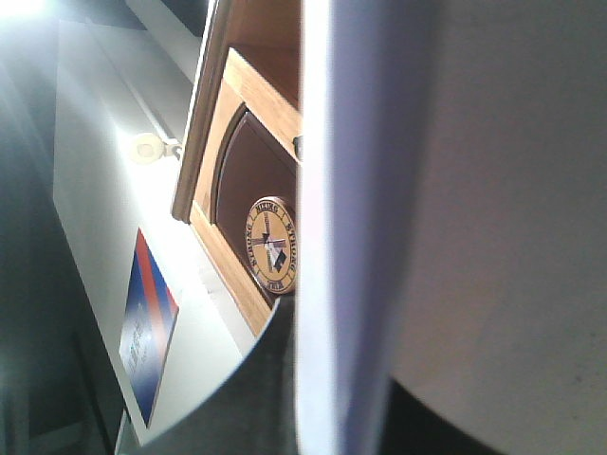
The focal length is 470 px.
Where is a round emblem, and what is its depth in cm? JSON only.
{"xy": [273, 245], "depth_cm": 74.0}
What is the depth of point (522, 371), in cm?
34.7
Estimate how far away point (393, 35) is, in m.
0.090
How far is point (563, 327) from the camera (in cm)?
34.9
